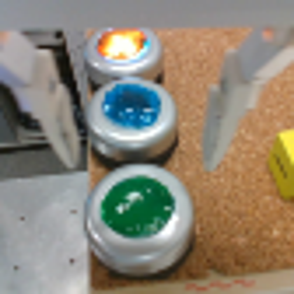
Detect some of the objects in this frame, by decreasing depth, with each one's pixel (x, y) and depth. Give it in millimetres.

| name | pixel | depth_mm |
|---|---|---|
| silver tin with orange top | [113, 54] | 306 |
| silver tin with blue top | [148, 61] | 304 |
| silver tin with blue top | [127, 120] | 258 |
| silver tin with green top | [138, 222] | 211 |

